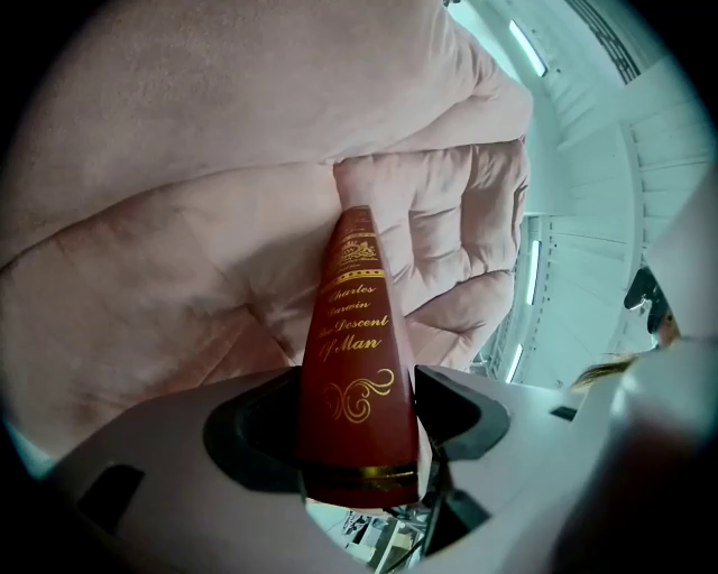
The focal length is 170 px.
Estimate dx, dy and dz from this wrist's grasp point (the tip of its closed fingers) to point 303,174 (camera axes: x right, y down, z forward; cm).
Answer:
(-6.4, -15.8, 3.2)

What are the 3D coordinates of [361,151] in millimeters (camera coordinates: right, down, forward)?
(1, -162, 178)

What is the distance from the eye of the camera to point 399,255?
32.3 cm

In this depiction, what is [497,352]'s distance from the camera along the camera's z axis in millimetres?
3837

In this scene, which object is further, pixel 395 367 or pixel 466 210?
pixel 466 210

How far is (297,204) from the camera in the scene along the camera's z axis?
0.478ft

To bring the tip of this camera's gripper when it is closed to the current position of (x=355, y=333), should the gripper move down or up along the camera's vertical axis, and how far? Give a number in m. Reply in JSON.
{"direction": "up", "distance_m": 0.024}

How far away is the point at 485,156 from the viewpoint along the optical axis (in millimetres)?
248

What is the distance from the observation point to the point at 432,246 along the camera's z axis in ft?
1.134

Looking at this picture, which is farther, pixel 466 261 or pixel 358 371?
pixel 466 261

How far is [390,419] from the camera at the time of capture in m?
0.067

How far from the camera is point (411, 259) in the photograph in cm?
35.8

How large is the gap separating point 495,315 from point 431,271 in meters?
0.248

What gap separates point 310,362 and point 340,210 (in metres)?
0.192

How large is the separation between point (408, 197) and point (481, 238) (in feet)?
0.730

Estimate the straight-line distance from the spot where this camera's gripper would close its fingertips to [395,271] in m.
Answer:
0.244

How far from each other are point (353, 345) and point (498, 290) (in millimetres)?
513

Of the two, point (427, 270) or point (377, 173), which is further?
point (427, 270)

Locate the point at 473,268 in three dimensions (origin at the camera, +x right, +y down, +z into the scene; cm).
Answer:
(29.7, -3.8, 39.8)

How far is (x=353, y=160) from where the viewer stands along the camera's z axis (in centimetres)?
20.7

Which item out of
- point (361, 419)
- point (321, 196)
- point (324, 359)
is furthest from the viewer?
point (321, 196)

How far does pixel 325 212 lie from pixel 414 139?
0.569 feet

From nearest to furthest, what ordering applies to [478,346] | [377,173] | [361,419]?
[361,419] → [377,173] → [478,346]

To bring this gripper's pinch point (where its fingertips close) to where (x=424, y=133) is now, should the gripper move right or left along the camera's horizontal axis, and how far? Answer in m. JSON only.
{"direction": "right", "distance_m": 0.082}

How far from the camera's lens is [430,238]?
1.102ft

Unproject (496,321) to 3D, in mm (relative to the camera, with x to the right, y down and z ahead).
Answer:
(384, 109, 401)

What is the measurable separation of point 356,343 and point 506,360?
5.203 meters
